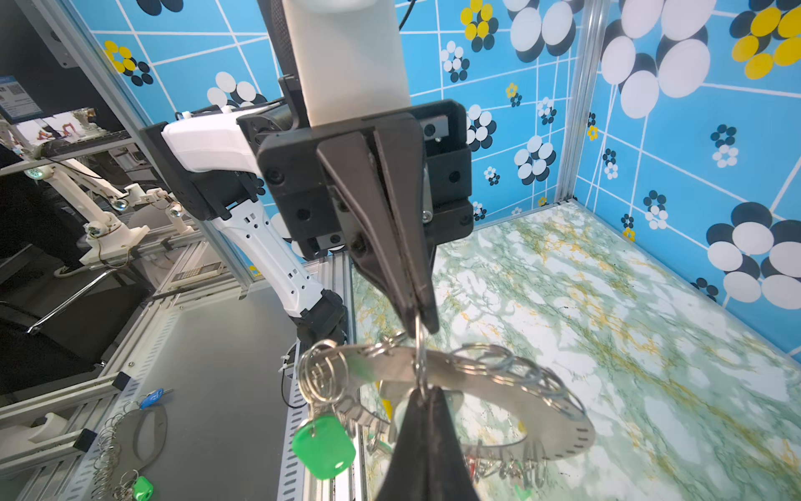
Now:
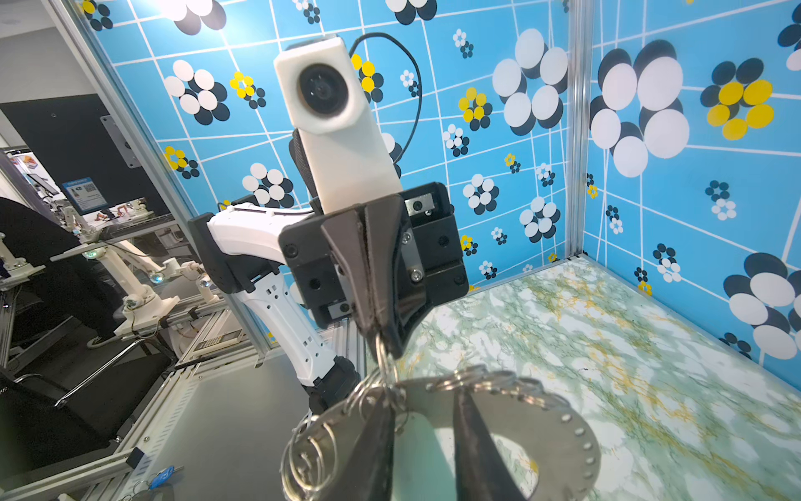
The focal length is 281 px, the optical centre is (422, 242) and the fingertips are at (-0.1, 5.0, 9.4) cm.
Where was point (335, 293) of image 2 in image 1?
[326, 224]
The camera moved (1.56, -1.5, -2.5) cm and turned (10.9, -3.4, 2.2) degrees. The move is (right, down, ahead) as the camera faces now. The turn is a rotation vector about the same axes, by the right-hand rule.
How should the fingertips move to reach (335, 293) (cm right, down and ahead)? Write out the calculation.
Match in image 1: (326, 224)
Lens distortion: small, but non-square pixels can throw off triangulation
Depth by eye ≈ 17.7 cm
Right of the camera ≈ -5.5 cm
Down from the camera ≈ 3.0 cm
Offset = (right, down, depth) - fingertips = (-5.5, 3.0, 17.7) - (-0.1, 5.0, 9.4) = (-5.4, -2.0, 8.3) cm
Would the fingertips close on that exact spot? no
